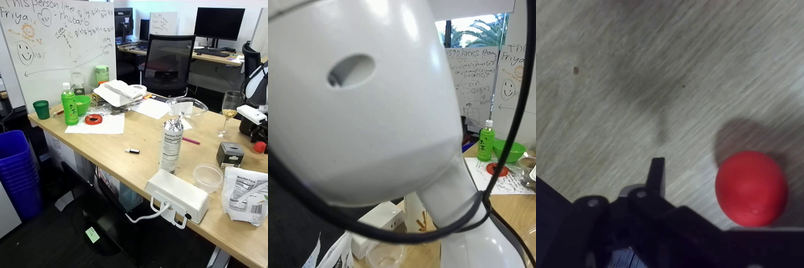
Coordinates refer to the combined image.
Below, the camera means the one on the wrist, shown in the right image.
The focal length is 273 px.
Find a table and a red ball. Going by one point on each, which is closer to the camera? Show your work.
Table: pixel (611, 104), depth ≈ 16.7 cm
Red ball: pixel (752, 189), depth ≈ 13.6 cm
Comparison: 13.6 < 16.7
Answer: red ball
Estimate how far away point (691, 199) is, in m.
0.19
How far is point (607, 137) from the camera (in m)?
0.17
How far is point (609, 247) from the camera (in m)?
0.11
